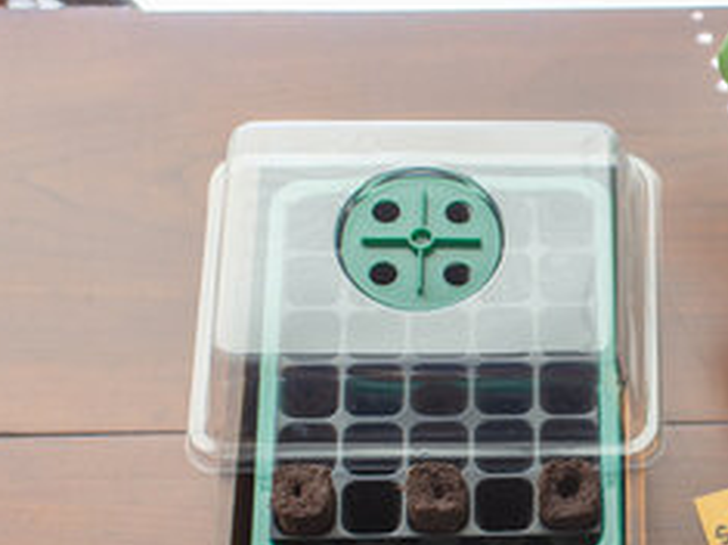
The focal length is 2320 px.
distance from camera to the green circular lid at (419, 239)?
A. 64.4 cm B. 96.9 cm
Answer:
B. 96.9 cm
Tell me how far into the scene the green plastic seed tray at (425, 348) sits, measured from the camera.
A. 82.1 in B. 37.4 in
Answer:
B. 37.4 in
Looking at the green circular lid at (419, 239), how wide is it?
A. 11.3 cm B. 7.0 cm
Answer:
B. 7.0 cm
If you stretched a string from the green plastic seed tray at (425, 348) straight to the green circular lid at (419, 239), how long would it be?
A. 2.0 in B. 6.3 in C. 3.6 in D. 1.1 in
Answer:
A. 2.0 in
